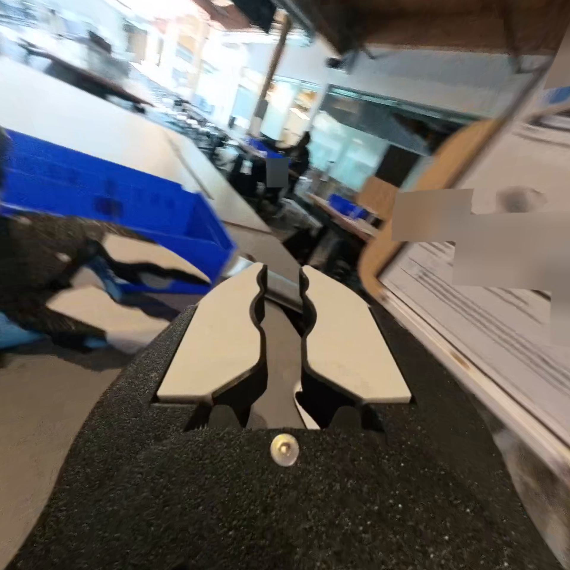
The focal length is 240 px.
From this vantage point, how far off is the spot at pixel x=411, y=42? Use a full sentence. The spot at pixel x=411, y=42 has a depth from the camera of 363.0 centimeters.
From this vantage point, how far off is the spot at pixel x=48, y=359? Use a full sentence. The spot at pixel x=48, y=359 has a depth from the camera of 22.0 centimeters.
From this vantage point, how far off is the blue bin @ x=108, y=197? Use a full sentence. The blue bin @ x=108, y=197 has a depth from the camera of 40.7 centimeters.
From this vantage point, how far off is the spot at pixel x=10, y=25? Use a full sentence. The spot at pixel x=10, y=25 has a depth from the camera of 295.1 centimeters.
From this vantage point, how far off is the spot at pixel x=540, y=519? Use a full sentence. The spot at pixel x=540, y=519 has a depth from the camera of 137.7 centimeters.
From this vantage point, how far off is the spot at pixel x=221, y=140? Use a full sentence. The spot at pixel x=221, y=140 has a depth from the camera of 432.8 centimeters.
